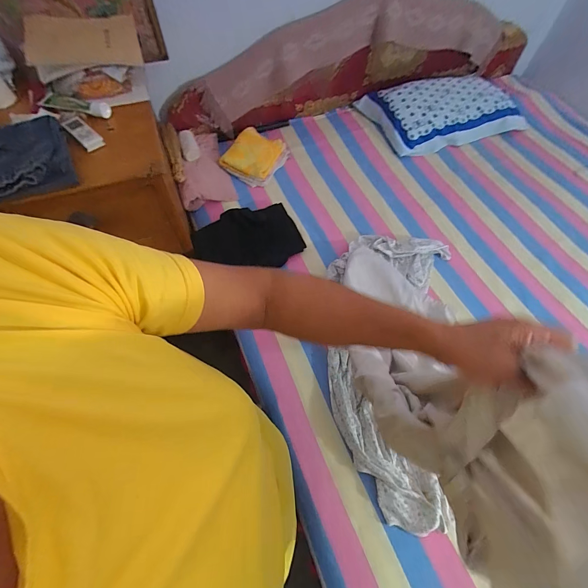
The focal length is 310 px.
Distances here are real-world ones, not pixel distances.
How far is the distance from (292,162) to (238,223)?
38.8 centimetres

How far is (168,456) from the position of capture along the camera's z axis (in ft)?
0.594

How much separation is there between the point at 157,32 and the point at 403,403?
42.03 inches

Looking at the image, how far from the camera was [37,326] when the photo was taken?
0.159 metres

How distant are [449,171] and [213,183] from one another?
2.921ft

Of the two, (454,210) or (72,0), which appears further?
(454,210)

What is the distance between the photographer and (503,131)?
1192mm

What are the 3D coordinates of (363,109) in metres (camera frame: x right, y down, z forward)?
(0.266, -0.711, 1.185)

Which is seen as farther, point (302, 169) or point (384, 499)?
point (302, 169)

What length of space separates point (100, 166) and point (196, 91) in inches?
16.41

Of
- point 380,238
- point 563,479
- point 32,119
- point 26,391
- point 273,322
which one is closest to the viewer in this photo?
point 26,391

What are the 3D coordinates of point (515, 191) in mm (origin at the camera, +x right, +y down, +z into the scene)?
(823, -381, 1143)

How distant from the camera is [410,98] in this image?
3.742ft

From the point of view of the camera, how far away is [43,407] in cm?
14.5

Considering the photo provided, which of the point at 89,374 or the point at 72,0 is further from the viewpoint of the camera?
the point at 72,0

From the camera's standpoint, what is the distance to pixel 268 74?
1.068 m

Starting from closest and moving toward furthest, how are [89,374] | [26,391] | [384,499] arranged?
[26,391] → [89,374] → [384,499]

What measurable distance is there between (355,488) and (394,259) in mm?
620

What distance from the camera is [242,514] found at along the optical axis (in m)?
0.212

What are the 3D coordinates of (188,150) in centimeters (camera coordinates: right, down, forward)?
(-35.1, -47.7, 102.2)

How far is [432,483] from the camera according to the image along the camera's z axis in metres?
0.618

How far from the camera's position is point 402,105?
113.8cm

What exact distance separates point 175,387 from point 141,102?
89.2 cm
